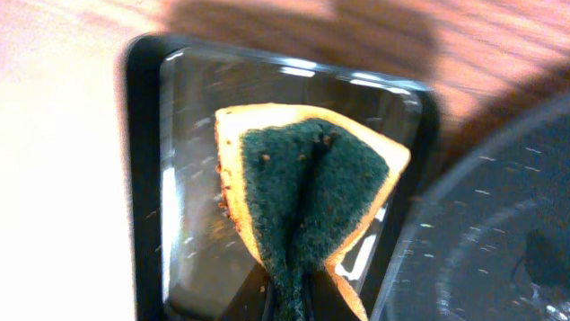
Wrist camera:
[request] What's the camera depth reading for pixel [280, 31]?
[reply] 18.7 cm.
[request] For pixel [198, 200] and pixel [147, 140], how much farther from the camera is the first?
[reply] 3.4 cm.
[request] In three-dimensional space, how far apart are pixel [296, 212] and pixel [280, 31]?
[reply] 14.4 cm.
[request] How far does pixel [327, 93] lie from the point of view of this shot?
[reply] 19.3 cm.
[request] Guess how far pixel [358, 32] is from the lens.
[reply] 17.9 cm.
